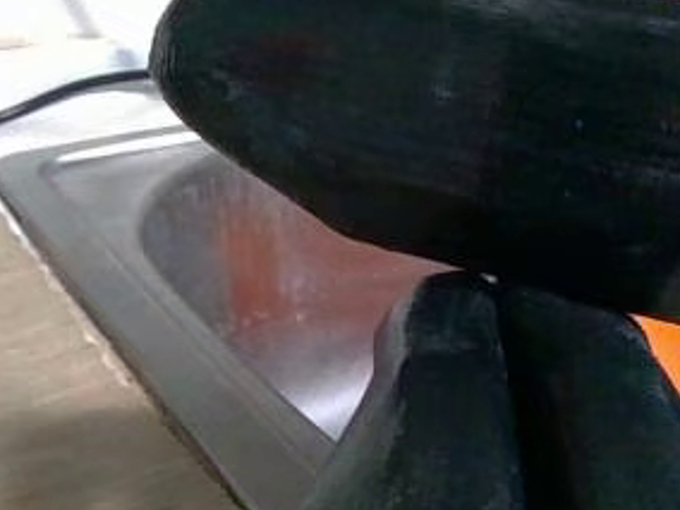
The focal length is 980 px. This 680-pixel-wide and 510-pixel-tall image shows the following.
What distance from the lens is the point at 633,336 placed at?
0.089 m

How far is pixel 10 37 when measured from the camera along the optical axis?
20.60 inches

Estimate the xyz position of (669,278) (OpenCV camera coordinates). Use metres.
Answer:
(0.032, 0.002, 0.091)

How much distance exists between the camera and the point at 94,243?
0.381 meters

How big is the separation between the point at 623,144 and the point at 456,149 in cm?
1.5

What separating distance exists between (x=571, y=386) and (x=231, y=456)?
180 millimetres

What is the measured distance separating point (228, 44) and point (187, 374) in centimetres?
19.9

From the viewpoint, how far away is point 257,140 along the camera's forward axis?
99 mm

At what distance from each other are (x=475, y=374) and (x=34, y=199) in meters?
0.365

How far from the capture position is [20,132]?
0.505 meters

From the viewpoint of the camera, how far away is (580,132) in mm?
86

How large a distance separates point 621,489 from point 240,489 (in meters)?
0.181

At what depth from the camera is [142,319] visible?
0.322m

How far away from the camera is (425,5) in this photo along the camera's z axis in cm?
9.0

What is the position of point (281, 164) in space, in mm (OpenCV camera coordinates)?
(-6, -9, 99)

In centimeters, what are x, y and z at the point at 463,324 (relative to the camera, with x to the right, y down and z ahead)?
(1.2, 0.7, 9.2)

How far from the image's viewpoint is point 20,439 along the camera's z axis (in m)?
0.261
